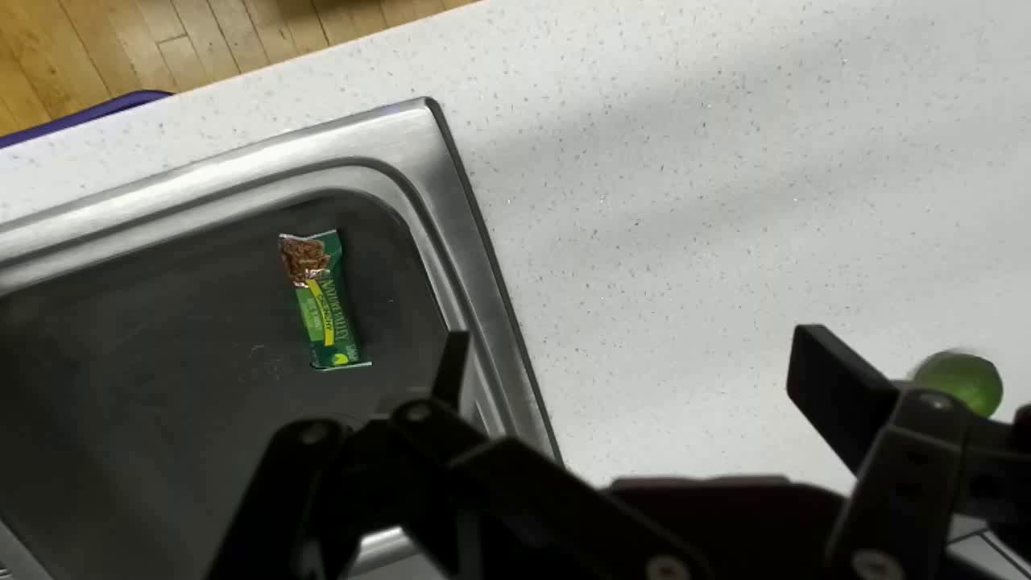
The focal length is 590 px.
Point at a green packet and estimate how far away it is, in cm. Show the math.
Position in the image: (312, 252)
Endpoints: (307, 236), (339, 367)
Apparent size = sqrt((339 - 307)^2 + (367 - 236)^2) = 135 px
Real size ≈ 13.0 cm
Depth = focal length * real size / apparent size = 590 * 13.0 / 135 = 56.8 cm
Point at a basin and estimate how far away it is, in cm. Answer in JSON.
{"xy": [159, 373], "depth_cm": 54.5}
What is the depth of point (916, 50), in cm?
40.7
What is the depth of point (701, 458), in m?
0.522
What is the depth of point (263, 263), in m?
0.521
